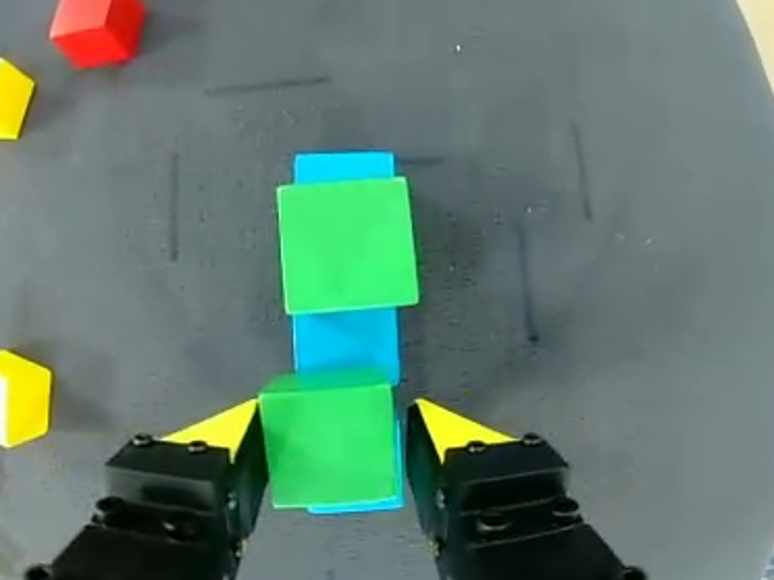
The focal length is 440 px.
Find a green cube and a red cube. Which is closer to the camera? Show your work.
Green cube: at (346, 231), depth ≈ 9.8 cm
Red cube: at (100, 13), depth ≈ 13.9 cm
Depths: 9.8 < 13.9
Answer: green cube
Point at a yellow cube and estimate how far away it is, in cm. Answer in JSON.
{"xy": [3, 387], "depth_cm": 11.9}
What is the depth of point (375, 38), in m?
0.168
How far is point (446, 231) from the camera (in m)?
0.158
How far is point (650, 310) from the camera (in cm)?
15.5
